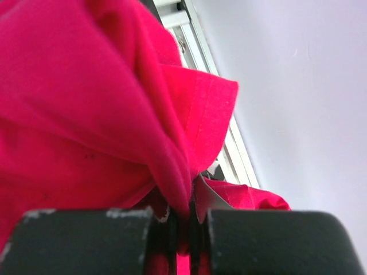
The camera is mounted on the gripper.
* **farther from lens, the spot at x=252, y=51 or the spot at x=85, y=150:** The spot at x=252, y=51.
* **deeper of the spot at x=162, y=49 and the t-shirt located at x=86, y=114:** The spot at x=162, y=49.
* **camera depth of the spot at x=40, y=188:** 11cm.
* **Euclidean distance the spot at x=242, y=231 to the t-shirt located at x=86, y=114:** 9cm.
